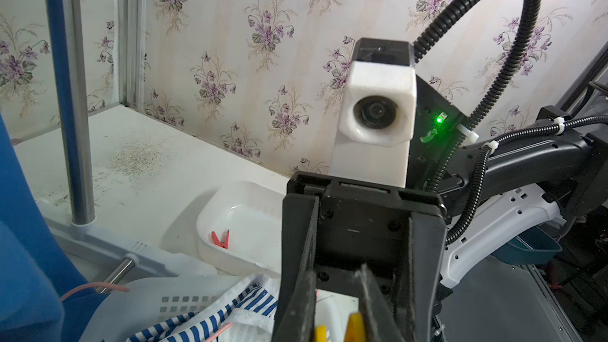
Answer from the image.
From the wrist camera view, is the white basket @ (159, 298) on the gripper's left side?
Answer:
yes
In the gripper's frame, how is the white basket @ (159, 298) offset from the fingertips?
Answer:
7.9 inches to the left, 7.4 inches down and 4.6 inches forward
